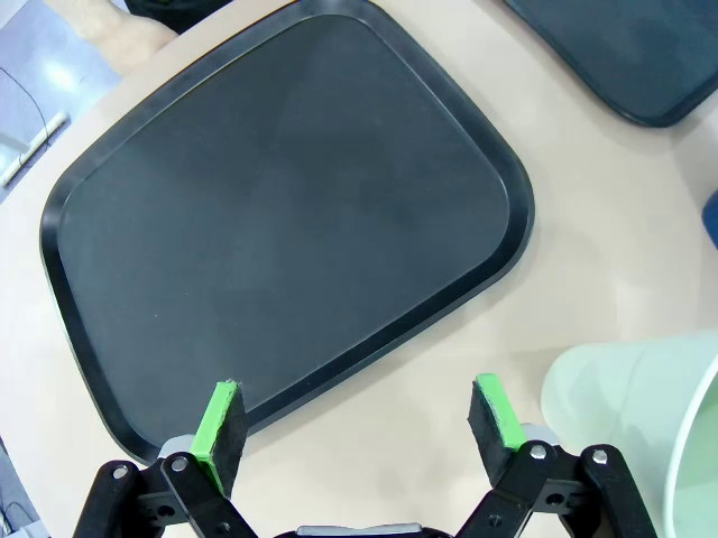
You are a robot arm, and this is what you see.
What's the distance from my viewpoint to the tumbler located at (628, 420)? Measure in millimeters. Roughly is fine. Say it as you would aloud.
one hundred sixteen millimetres
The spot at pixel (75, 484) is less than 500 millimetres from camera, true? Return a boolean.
true
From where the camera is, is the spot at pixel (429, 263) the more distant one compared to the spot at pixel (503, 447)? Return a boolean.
true
